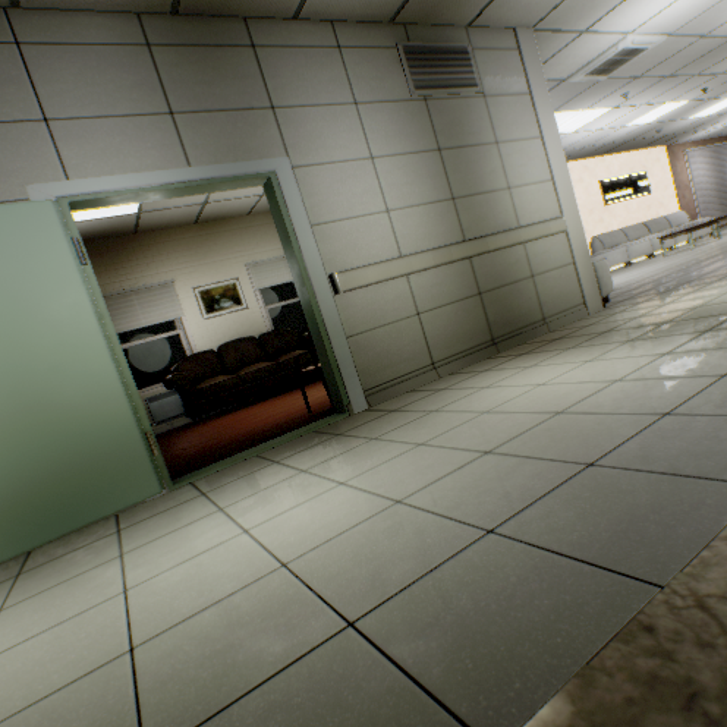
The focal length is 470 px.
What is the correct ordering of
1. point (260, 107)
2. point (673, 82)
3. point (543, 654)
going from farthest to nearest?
point (673, 82) → point (260, 107) → point (543, 654)

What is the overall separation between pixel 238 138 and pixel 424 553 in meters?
3.50

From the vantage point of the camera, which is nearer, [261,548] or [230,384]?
[261,548]

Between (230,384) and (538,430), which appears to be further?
(230,384)

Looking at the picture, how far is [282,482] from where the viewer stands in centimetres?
260

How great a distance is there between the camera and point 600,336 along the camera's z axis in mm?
4028

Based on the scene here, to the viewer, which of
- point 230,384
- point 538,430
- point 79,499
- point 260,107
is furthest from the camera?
point 230,384

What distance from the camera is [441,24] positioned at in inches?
189

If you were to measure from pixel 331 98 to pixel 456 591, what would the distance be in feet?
13.7

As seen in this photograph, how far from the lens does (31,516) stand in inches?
107

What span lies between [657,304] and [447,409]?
309 centimetres

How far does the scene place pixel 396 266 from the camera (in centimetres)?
429

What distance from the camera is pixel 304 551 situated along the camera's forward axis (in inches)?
64.7

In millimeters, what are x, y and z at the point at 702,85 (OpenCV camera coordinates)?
(7099, -5790, 10185)

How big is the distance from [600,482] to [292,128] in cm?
365

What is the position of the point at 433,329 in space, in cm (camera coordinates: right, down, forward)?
(66, -32, 451)

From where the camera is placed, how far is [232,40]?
377 cm

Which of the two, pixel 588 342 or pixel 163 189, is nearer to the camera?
pixel 163 189

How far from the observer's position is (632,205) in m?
15.0

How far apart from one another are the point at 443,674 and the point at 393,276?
3642 millimetres

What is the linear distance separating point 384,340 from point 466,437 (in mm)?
1968

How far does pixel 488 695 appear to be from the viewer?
83 centimetres

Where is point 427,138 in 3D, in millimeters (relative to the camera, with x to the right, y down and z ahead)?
(615, -2174, 4660)
